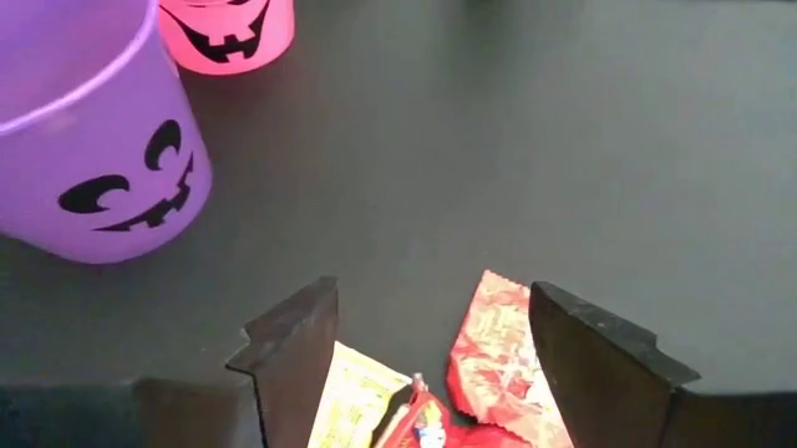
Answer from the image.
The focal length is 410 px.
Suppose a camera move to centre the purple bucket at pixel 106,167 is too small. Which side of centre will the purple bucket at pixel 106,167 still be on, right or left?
Left.
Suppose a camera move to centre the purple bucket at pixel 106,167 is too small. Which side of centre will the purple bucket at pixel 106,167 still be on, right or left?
Left.
